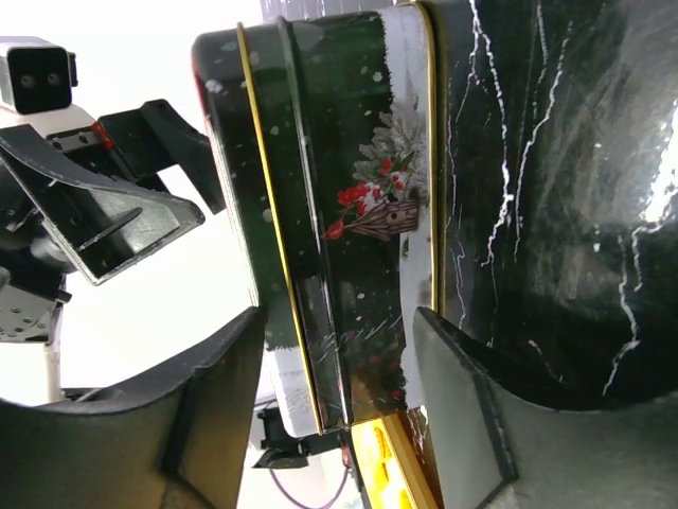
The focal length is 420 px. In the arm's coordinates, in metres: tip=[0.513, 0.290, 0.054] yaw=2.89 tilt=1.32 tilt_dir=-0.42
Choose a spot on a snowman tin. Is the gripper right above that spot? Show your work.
Snowman tin: at (319, 106)
Going straight down, the gripper lands at: (338, 313)
Error right in the picture ~ -0.021 m
Error up in the picture ~ 0.067 m
Picture right, in the arm's axes = (cos(yaw), sin(yaw)) = (cos(2.89), sin(2.89)) = (-0.969, 0.249)
Picture up, in the arm's axes = (-sin(yaw), cos(yaw)) = (-0.249, -0.969)
Move = error right * picture right + error up * picture up = -0.021 * (-0.969, 0.249) + 0.067 * (-0.249, -0.969) = (0.004, -0.070) m
New position = tip + move = (0.513, 0.290) + (0.004, -0.070) = (0.517, 0.220) m
Distance to move = sqrt(0.004**2 + (-0.070)**2) = 0.070 m
Lined up (within 0.02 m)? 0.070 >= 0.02, so no
